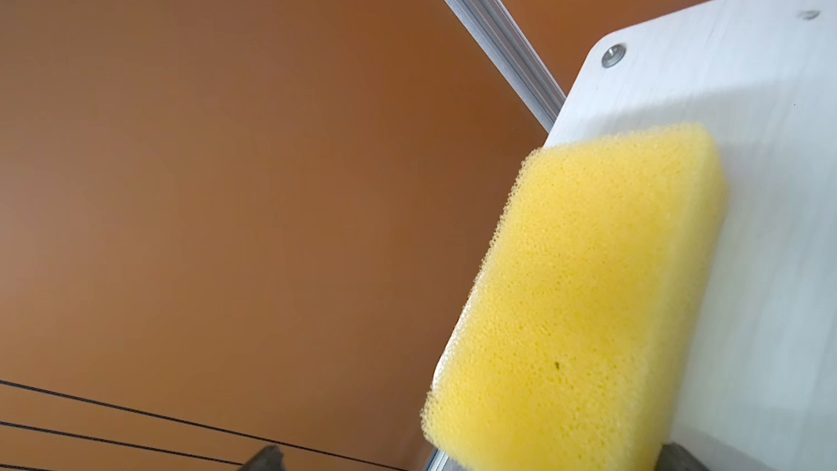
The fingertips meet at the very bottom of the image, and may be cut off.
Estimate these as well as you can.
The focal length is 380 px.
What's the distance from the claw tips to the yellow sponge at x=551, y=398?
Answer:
28 millimeters
